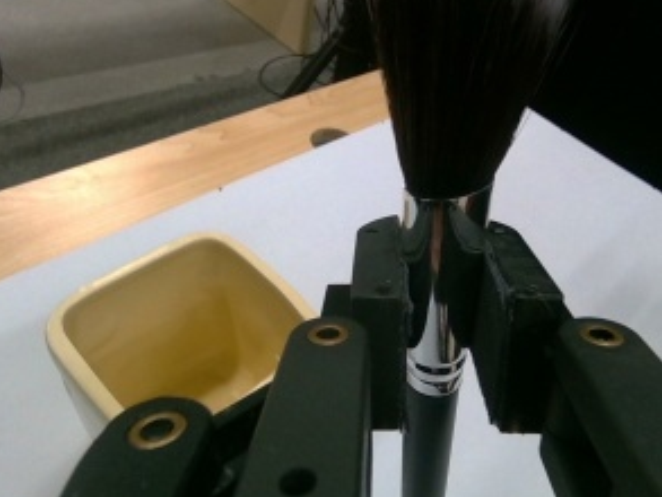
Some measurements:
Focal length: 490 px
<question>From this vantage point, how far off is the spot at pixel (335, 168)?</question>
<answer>It's roughly 46.1 centimetres from the lens.</answer>
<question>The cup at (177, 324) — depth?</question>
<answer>24.7 centimetres.</answer>
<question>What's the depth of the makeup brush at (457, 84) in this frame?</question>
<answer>7.2 centimetres, roughly.</answer>
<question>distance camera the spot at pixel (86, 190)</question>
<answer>42.2 centimetres or so.</answer>
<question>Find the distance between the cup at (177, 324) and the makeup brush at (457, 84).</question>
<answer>Best guess: 20.7 centimetres.</answer>
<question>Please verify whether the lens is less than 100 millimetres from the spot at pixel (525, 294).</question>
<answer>yes</answer>
